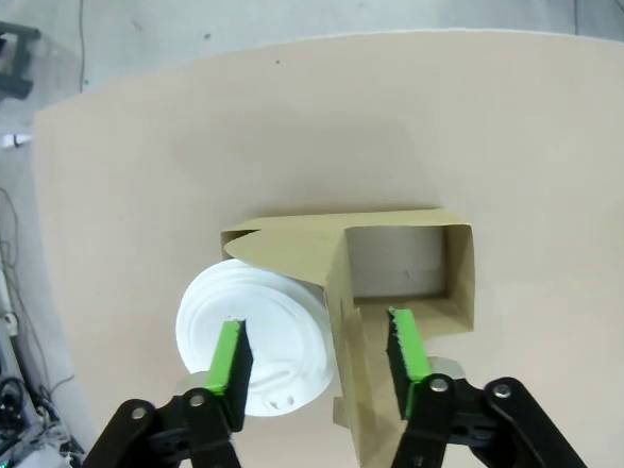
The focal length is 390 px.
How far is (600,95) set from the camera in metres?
0.309

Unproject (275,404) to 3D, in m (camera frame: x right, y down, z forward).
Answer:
(-0.018, 0.086, 0.182)

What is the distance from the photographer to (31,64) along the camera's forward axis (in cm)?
131.4

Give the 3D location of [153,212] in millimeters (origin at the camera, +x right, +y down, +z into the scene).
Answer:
(-165, -23, 379)

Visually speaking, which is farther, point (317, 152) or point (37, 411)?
point (37, 411)

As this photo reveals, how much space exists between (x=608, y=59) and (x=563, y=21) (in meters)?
1.082

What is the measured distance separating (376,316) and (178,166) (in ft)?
0.802

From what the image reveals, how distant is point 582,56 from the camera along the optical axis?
12.06 inches

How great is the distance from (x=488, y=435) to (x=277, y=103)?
1.076 feet

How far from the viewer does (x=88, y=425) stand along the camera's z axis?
1.452 meters

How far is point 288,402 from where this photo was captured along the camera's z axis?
181mm

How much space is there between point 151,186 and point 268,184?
127 mm

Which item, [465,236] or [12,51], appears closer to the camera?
[465,236]

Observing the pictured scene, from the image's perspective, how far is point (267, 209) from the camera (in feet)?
1.198

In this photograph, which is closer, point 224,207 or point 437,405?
point 437,405

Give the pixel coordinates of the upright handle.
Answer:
(339, 294)

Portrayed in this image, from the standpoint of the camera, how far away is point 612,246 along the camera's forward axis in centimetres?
32.6

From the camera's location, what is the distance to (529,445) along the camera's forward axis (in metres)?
0.072
